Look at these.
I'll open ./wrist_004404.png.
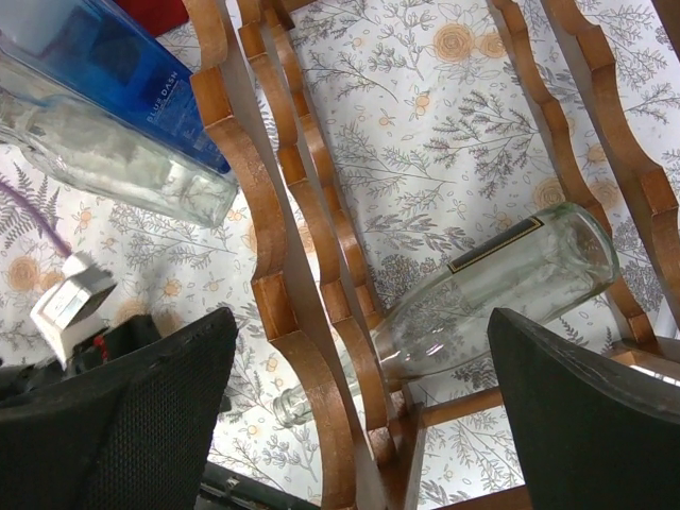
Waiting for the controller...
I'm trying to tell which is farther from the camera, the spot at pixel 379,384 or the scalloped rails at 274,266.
spot at pixel 379,384
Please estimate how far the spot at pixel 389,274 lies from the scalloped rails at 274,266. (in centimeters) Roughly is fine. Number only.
26
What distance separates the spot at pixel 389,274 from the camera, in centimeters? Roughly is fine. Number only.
45
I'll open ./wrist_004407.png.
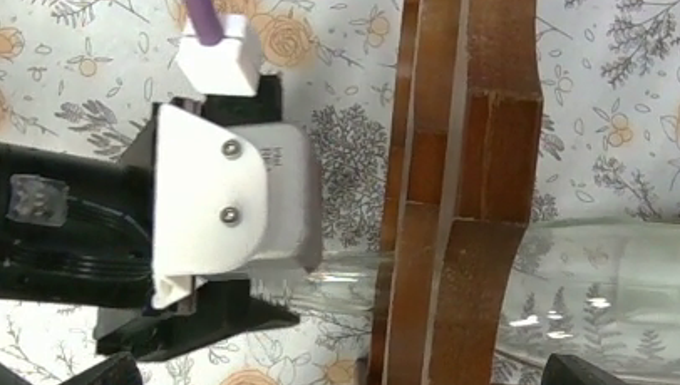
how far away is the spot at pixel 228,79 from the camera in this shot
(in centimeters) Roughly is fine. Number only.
21
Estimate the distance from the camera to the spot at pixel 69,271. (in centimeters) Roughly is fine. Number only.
26
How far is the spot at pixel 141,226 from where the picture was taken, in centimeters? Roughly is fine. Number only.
26
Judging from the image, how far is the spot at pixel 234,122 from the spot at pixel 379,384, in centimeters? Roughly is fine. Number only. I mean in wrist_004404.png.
19
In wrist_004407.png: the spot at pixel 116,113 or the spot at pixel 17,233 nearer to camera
spot at pixel 17,233
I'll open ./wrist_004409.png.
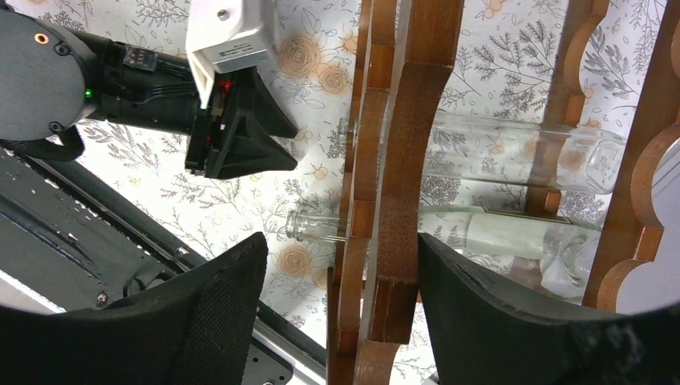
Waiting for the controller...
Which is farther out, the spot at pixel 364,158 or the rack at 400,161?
spot at pixel 364,158
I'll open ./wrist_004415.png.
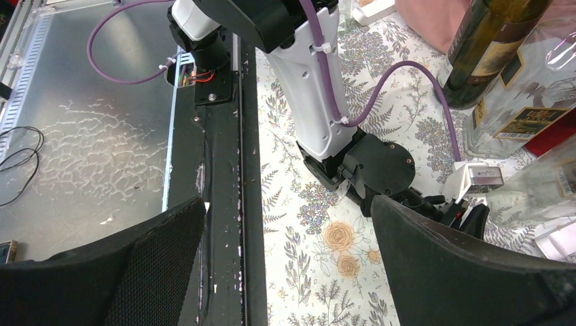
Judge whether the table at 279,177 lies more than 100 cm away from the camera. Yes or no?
no
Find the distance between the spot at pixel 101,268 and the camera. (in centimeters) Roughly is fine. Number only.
7
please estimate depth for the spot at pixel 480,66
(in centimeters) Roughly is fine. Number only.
38
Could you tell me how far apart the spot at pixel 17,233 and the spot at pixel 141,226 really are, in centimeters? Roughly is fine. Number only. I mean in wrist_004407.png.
4
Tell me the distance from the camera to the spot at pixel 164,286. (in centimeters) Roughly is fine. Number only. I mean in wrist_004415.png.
10
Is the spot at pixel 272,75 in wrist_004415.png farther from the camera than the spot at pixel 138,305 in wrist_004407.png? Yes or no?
yes
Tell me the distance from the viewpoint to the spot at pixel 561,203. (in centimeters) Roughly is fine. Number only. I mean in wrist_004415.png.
32
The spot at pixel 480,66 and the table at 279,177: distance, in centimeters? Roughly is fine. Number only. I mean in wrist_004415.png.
31
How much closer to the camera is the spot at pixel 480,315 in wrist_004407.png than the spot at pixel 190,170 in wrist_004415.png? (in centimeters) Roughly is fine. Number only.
33
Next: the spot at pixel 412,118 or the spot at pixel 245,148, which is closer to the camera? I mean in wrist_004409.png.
spot at pixel 412,118
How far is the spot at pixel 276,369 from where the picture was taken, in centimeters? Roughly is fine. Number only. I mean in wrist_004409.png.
42
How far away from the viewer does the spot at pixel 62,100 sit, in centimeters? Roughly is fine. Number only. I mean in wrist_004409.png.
19
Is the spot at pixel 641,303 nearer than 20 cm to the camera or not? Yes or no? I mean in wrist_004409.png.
no
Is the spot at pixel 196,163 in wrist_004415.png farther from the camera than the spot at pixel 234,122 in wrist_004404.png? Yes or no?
yes
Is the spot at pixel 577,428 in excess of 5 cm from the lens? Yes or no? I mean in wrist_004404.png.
yes
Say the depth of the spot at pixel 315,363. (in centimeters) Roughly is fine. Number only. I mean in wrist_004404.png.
20
